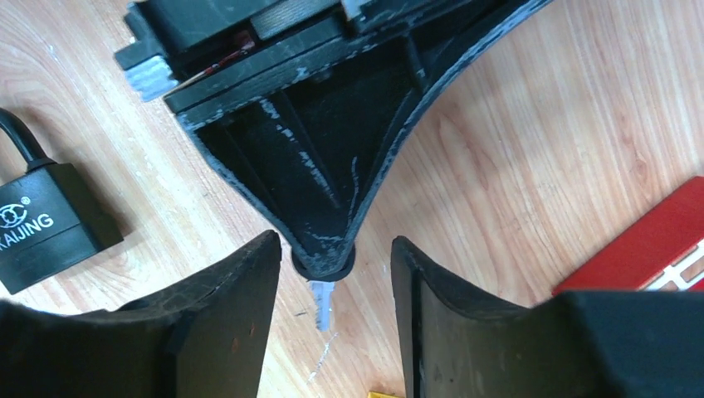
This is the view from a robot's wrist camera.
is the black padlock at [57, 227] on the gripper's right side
no

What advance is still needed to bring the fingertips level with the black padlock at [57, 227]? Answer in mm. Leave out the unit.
14

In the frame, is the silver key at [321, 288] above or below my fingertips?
below

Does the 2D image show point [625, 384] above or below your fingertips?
below

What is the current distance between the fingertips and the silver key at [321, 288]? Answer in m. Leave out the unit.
0.026

